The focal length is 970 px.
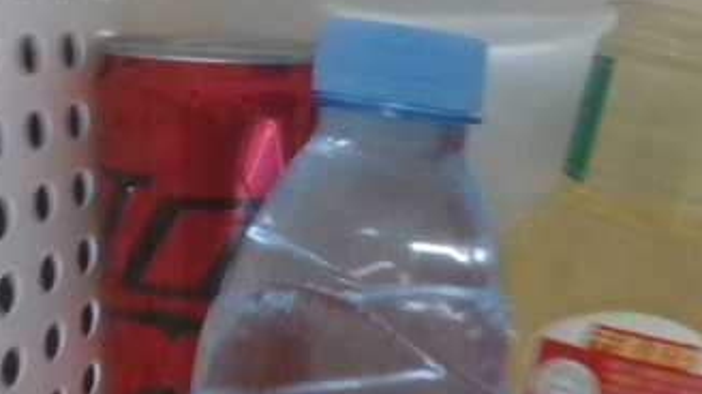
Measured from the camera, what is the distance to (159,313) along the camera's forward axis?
244 mm

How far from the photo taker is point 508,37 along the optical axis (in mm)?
252

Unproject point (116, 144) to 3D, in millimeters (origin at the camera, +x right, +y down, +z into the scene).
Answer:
(-57, -13, 245)

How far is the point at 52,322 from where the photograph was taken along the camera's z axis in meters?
0.245

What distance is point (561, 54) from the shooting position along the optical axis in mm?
250

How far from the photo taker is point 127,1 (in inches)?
10.23

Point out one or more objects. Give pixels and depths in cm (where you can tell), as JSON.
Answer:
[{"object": "blue-capped water bottle", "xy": [360, 350]}, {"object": "red soda can", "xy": [176, 183], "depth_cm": 23.6}]

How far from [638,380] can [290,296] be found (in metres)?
0.074

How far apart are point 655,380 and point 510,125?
0.290 ft

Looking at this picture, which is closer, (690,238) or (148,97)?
(690,238)

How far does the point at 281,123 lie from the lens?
230 mm

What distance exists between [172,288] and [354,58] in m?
0.090

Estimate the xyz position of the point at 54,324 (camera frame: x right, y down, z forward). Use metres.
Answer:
(-0.072, 0.031, 0.247)

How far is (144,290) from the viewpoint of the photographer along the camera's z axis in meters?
0.244

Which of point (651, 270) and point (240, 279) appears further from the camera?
point (651, 270)

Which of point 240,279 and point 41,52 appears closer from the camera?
point 240,279

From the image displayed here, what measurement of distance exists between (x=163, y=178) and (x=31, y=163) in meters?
0.029

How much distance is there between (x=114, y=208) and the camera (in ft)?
0.812
